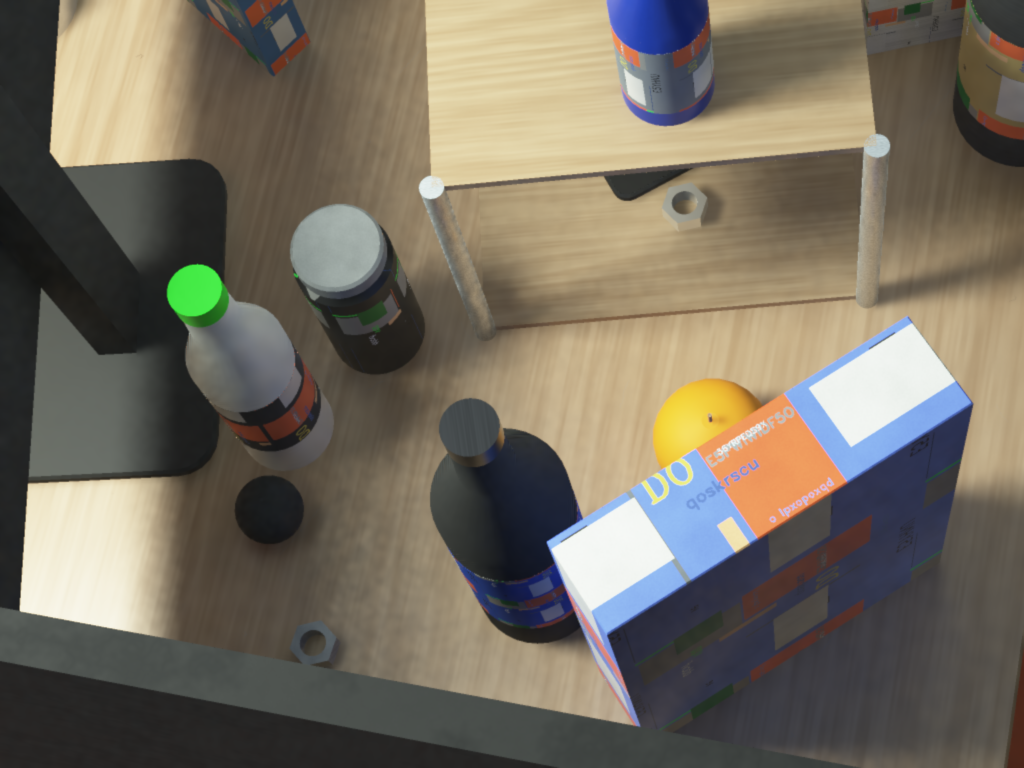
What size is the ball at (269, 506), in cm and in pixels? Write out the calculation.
Real size: about 4.2 cm
Endpoints: (269, 475), (269, 543)
Size in pixels = 543 - 475 = 68 px
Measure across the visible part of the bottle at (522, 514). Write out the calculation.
Real size: about 7.3 cm
Endpoints: (445, 542), (575, 496)
Size in pixels = sqrt((575 - 445)^2 + (542 - 496)^2) = 138 px
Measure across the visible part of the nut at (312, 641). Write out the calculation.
Real size: about 2.9 cm
Endpoints: (294, 635), (337, 651)
Size in pixels = sqrt((337 - 294)^2 + (651 - 635)^2) = 46 px
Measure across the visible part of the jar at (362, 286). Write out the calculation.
Real size: about 5.9 cm
Endpoints: (313, 311), (401, 267)
Size in pixels = sqrt((401 - 313)^2 + (311 - 267)^2) = 98 px
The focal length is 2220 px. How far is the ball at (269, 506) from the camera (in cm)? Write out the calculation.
Distance from the camera = focal length * real size / size in pixels = 2220 * 4.2 / 68 = 137.1 cm
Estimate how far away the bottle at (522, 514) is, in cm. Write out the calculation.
Distance from the camera = focal length * real size / size in pixels = 2220 * 7.3 / 138 = 117.4 cm
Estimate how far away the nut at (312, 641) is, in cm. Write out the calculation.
Distance from the camera = focal length * real size / size in pixels = 2220 * 2.9 / 46 = 140.0 cm
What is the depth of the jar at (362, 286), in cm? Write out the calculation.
Distance from the camera = focal length * real size / size in pixels = 2220 * 5.9 / 98 = 133.7 cm
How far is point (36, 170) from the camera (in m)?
1.256
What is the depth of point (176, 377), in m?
1.427
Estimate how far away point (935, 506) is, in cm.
120.1
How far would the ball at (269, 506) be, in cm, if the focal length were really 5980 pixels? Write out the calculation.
Distance from the camera = focal length * real size / size in pixels = 5980 * 4.2 / 68 = 369.4 cm
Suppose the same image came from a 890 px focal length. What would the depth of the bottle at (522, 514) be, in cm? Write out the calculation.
Distance from the camera = focal length * real size / size in pixels = 890 * 7.3 / 138 = 47.1 cm
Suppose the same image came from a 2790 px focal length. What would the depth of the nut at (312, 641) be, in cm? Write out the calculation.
Distance from the camera = focal length * real size / size in pixels = 2790 * 2.9 / 46 = 175.9 cm
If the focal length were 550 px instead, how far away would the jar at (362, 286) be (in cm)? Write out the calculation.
Distance from the camera = focal length * real size / size in pixels = 550 * 5.9 / 98 = 33.1 cm
